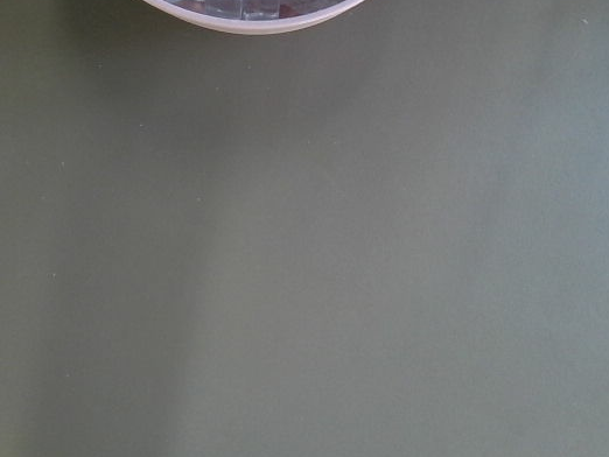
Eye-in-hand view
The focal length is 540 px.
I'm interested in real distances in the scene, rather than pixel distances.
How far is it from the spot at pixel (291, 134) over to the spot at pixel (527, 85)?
Estimated: 15.1 cm.

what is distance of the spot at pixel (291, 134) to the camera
That's 33.2 cm.

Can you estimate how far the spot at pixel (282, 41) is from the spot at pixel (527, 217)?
Somewhere around 18.9 cm.

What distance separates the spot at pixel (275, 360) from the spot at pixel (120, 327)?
About 9.9 cm apart.

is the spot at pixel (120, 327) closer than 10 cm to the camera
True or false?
False.

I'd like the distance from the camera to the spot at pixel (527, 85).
About 34.0 cm.

